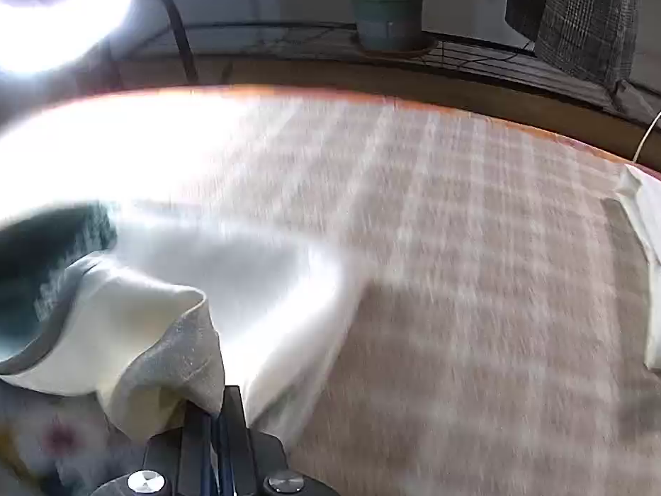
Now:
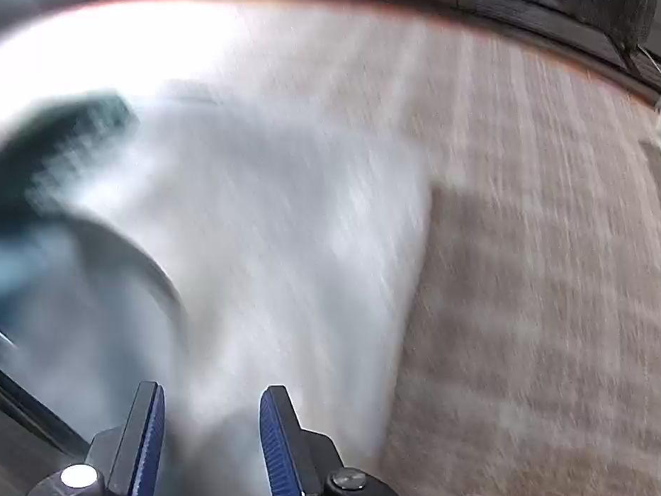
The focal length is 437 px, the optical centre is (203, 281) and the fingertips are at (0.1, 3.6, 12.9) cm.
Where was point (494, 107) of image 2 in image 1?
[445, 194]
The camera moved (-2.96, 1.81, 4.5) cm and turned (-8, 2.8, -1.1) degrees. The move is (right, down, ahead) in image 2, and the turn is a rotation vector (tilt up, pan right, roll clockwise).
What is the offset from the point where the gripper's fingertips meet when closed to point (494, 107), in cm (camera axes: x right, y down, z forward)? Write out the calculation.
In image 1: (445, 194)
Lens distortion: too large to triangulate
Depth: about 21.8 cm
Right of the camera: about 18.6 cm
Down from the camera: about -11.2 cm
Offset = (right, down, depth) - fingertips = (18.6, -11.2, 21.8) - (0.1, 3.6, 12.9) = (18.5, -14.8, 8.9) cm
Is that point where the fingertips would close? no
